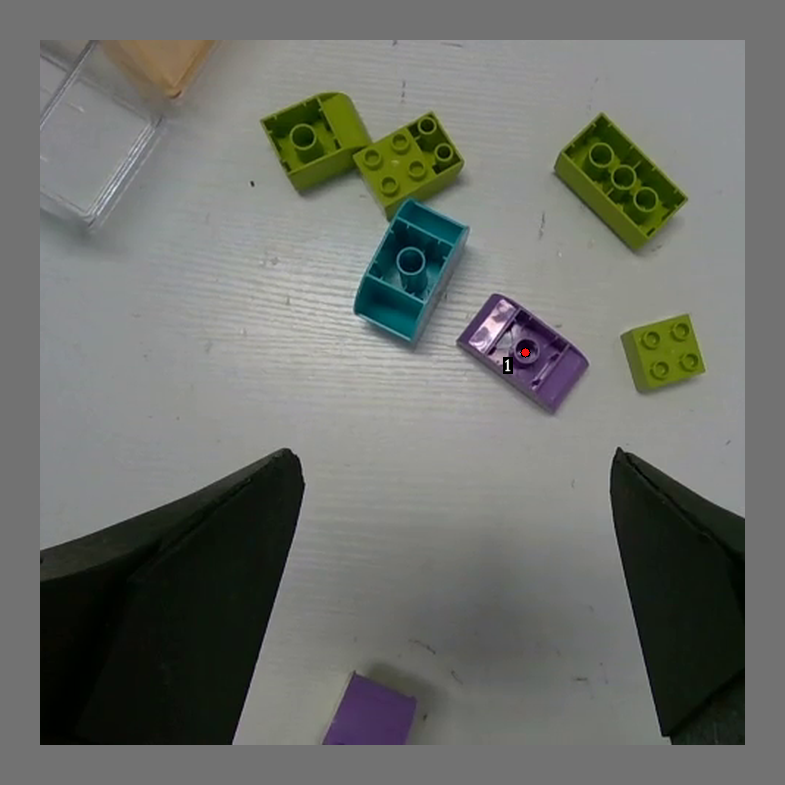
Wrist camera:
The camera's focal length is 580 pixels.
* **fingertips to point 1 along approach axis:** 122 mm
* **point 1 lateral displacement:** right: 29 mm
